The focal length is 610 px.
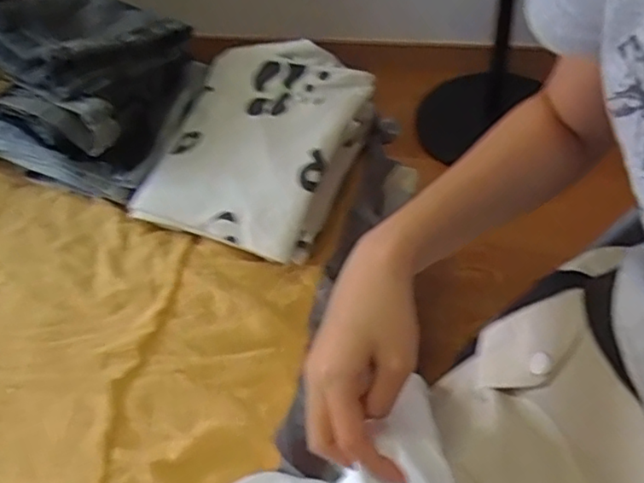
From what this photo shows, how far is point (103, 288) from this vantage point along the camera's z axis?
25.14 inches

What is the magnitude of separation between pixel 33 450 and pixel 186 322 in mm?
174

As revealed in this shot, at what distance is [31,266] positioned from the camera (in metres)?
0.672

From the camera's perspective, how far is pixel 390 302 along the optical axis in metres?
0.358

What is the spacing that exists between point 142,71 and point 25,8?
163 millimetres

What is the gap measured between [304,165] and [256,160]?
57 mm

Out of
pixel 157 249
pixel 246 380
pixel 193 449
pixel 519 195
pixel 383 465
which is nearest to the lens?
pixel 383 465

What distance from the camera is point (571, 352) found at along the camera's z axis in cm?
40.9

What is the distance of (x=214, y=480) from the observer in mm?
521

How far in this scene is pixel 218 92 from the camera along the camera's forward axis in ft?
2.348

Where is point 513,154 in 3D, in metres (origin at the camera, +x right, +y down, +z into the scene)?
(0.134, -0.061, 0.437)

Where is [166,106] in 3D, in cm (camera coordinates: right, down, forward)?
(-18.6, -16.1, 71.3)

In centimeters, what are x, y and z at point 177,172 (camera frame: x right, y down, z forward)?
(-16.1, -7.7, 67.0)

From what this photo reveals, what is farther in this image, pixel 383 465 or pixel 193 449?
pixel 193 449

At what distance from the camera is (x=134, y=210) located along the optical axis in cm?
67.8

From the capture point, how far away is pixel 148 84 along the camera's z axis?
69.1 centimetres

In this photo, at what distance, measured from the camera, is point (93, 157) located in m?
0.651

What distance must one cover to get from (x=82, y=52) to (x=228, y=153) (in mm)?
184

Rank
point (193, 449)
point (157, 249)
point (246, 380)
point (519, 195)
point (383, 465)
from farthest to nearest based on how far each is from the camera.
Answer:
point (157, 249), point (246, 380), point (193, 449), point (519, 195), point (383, 465)

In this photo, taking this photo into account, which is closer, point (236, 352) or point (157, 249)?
point (236, 352)

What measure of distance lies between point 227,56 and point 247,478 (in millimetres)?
483

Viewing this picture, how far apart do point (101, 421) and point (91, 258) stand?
20.7 centimetres

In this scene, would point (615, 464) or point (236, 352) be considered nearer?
point (615, 464)
